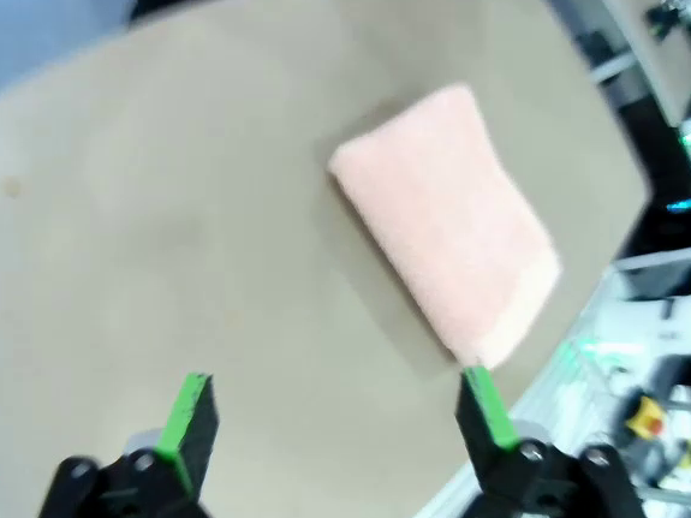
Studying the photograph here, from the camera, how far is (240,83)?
1.351 feet

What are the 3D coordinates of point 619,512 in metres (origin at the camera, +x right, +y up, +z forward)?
(0.063, -0.058, 0.073)

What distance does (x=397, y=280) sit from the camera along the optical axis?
451 millimetres

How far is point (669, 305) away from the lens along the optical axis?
672 mm

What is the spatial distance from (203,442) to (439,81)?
53.1 cm

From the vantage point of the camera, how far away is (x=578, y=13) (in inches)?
92.67

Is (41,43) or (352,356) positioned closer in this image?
(352,356)

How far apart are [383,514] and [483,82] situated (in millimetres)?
572

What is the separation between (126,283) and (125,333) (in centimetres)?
4.2

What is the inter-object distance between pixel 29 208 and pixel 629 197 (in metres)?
0.925

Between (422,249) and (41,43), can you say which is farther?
(41,43)

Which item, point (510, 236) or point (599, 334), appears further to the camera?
point (599, 334)

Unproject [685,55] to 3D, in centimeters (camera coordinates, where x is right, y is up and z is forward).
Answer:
(177.4, 105.4, 158.3)

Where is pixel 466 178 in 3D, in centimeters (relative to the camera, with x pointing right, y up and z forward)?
(12.6, 8.4, 43.7)

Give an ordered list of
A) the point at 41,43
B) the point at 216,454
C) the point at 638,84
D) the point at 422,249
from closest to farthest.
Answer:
the point at 216,454 → the point at 422,249 → the point at 41,43 → the point at 638,84

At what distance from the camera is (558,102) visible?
0.656 metres

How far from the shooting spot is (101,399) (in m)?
0.307

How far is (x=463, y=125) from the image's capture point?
44.1 cm

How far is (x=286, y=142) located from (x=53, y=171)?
0.745ft

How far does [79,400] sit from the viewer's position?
298 mm

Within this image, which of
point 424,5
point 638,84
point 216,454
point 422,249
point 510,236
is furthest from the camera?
point 638,84

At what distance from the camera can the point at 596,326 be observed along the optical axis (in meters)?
0.797

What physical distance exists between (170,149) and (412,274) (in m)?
0.255
